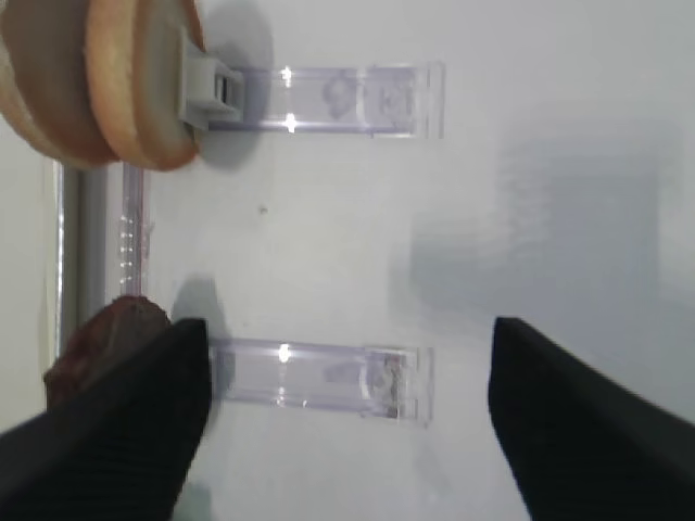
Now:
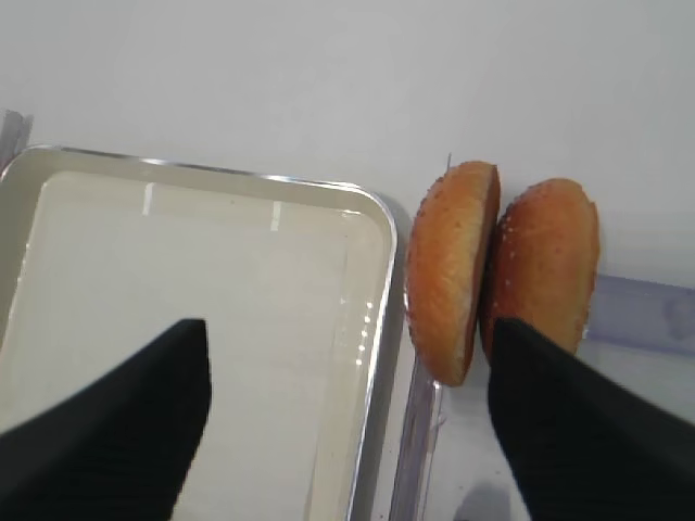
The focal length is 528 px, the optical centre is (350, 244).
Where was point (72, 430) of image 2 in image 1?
on the gripper
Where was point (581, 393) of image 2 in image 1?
on the gripper
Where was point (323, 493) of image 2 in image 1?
[53, 311]
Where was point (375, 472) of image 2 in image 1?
[99, 286]
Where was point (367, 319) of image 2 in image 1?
hidden
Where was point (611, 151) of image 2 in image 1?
out of view
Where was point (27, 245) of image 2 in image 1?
out of view
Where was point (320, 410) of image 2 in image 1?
[44, 240]
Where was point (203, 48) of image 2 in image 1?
out of view
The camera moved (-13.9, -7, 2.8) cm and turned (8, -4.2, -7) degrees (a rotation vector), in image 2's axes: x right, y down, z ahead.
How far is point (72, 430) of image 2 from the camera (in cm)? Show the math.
Match in image 1: it moves with the camera, so can't triangulate
Depth by eye ≈ 7.4 cm
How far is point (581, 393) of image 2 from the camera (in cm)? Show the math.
Match in image 1: it moves with the camera, so can't triangulate
Depth by eye ≈ 8.5 cm
